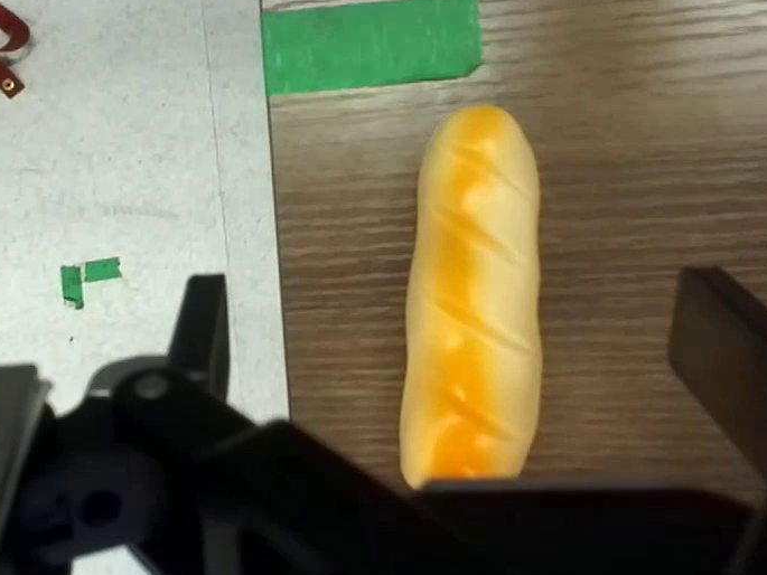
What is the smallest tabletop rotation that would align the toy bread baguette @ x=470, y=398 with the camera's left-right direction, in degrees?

87

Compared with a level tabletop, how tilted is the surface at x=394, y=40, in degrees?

1

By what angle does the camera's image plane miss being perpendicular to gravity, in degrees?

2

